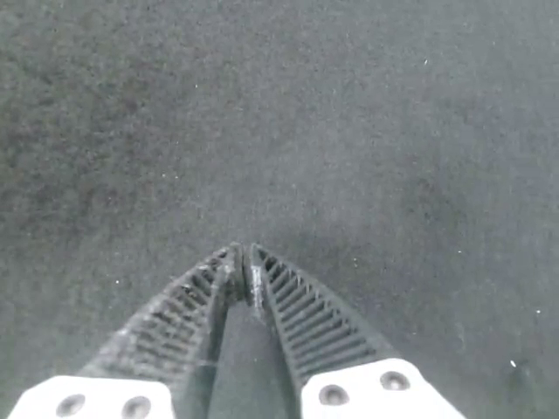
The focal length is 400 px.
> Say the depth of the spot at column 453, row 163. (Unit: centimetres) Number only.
18.7
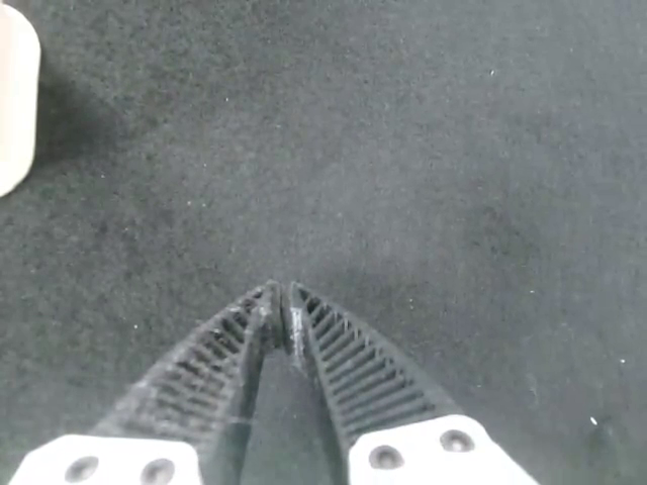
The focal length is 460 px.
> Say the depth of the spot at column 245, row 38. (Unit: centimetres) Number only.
17.6
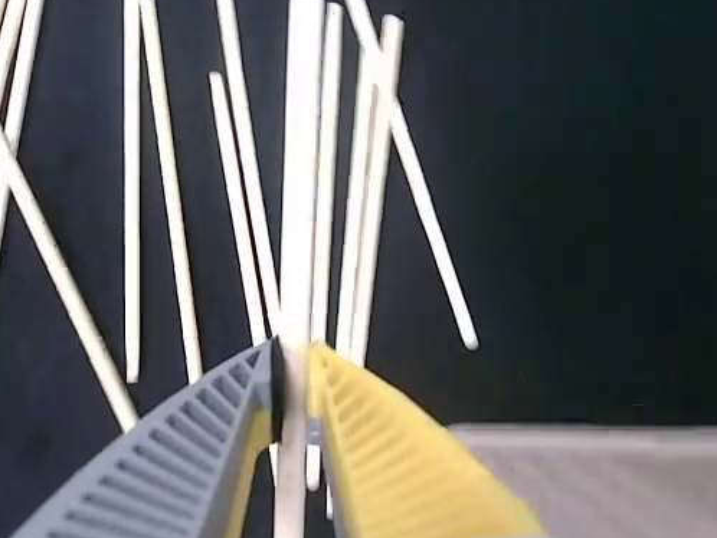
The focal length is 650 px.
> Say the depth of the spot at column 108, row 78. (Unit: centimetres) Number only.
24.7
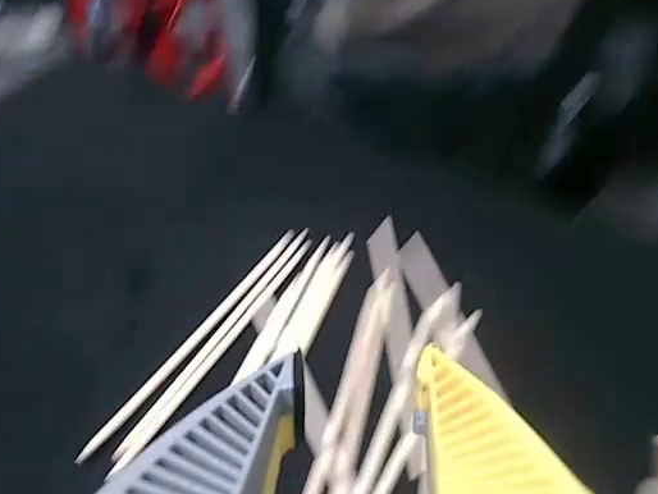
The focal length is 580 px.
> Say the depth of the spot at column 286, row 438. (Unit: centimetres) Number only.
11.6
